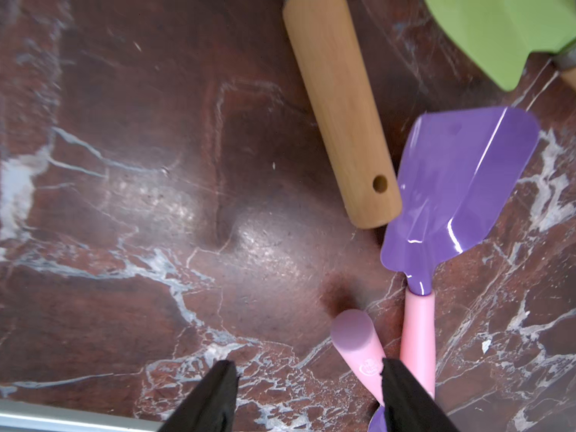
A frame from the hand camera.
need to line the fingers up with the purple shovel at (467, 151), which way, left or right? right
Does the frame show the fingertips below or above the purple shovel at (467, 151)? below
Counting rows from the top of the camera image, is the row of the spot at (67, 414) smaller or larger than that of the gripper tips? larger
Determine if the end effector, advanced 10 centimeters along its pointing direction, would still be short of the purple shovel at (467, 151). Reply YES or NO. NO
